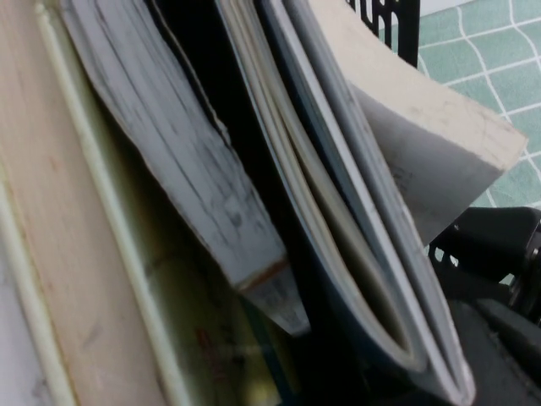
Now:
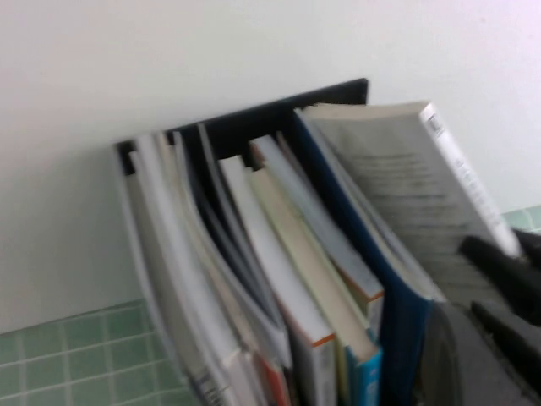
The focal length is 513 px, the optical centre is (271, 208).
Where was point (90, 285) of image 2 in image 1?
out of view
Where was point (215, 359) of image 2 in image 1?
out of view
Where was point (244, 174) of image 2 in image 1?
out of view
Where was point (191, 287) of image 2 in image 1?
out of view
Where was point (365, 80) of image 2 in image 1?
out of view
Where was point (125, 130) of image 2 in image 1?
out of view
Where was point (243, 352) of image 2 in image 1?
out of view
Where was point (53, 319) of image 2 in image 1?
out of view
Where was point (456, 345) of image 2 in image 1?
on the gripper
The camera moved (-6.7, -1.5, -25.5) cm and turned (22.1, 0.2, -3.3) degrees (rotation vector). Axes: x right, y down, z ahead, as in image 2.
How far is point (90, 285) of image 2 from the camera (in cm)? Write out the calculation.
Same point in image 1: out of view, so can't triangulate
Depth by eye ≈ 61.9 cm
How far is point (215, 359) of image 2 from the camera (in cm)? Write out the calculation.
Same point in image 1: out of view, so can't triangulate
Depth by eye ≈ 30.8 cm
